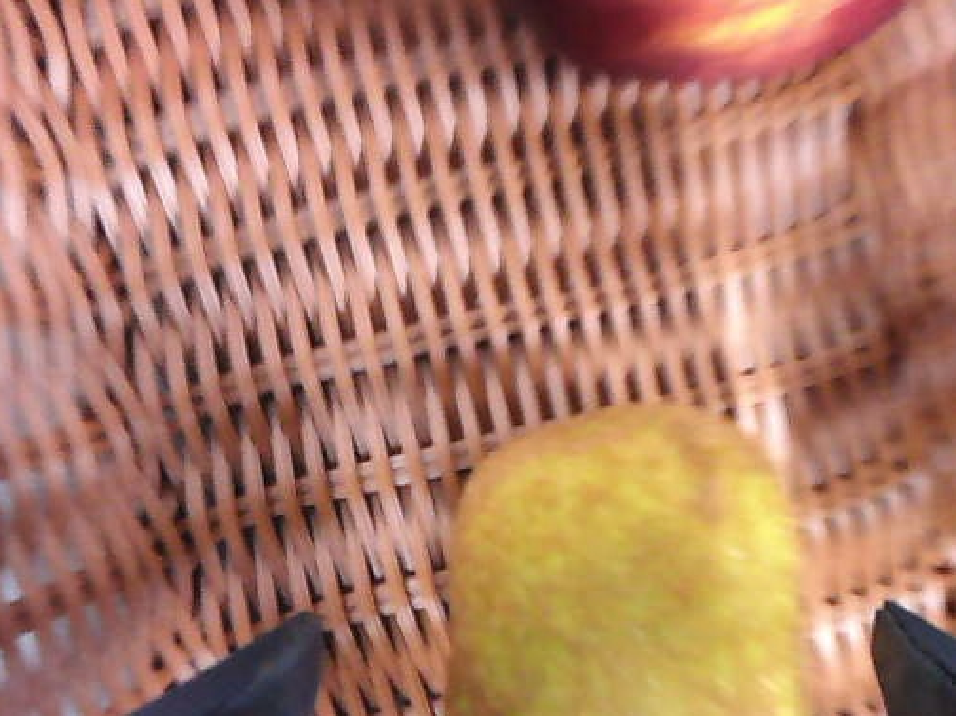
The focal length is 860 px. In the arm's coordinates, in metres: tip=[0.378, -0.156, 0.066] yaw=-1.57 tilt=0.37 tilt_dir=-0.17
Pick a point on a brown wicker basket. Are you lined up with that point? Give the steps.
Brown wicker basket: at (265, 253)
Where the gripper would land: (609, 631)
Gap right in the picture: about -0.056 m
Gap up in the picture: about 0.059 m
Picture right, in the arm's axes = (cos(yaw), sin(yaw)) = (cos(-1.57), sin(-1.57)) = (0.001, -1.000)
Picture up, in the arm's axes = (-sin(yaw), cos(yaw)) = (1.000, 0.001)
Move = gap right * picture right + gap up * picture up = -0.056 * (0.001, -1.000) + 0.059 * (1.000, 0.001) = (0.059, 0.056) m
New position = tip + move = (0.378, -0.156) + (0.059, 0.056) = (0.437, -0.100) m
Distance to move = sqrt(0.059^2 + 0.056^2) = 0.081 m
Lined up (within 0.02 m)? 0.081 >= 0.02, so no
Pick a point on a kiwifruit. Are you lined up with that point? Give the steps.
Kiwifruit: at (626, 633)
Where the gripper would land: (609, 631)
Gap right in the picture: about 0.001 m
Gap up in the picture: about 0.004 m
Picture right, in the arm's axes = (cos(yaw), sin(yaw)) = (cos(-1.57), sin(-1.57)) = (0.001, -1.000)
Picture up, in the arm's axes = (-sin(yaw), cos(yaw)) = (1.000, 0.001)
Move = gap right * picture right + gap up * picture up = 0.001 * (0.001, -1.000) + 0.004 * (1.000, 0.001) = (0.004, -0.001) m
New position = tip + move = (0.378, -0.156) + (0.004, -0.001) = (0.382, -0.157) m
Distance to move = sqrt(0.004^2 + (-0.001)^2) = 0.004 m
Lined up (within 0.02 m)? 0.004 < 0.02, so yes
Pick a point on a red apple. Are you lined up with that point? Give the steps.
Red apple: at (711, 6)
Where the gripper would land: (609, 631)
Gap right in the picture: about 0.013 m
Gap up in the picture: about 0.083 m
Picture right, in the arm's axes = (cos(yaw), sin(yaw)) = (cos(-1.57), sin(-1.57)) = (0.001, -1.000)
Picture up, in the arm's axes = (-sin(yaw), cos(yaw)) = (1.000, 0.001)
Move = gap right * picture right + gap up * picture up = 0.013 * (0.001, -1.000) + 0.083 * (1.000, 0.001) = (0.083, -0.013) m
New position = tip + move = (0.378, -0.156) + (0.083, -0.013) = (0.461, -0.169) m
Distance to move = sqrt(0.083^2 + (-0.013)^2) = 0.084 m
Lined up (within 0.02 m)? 0.084 >= 0.02, so no
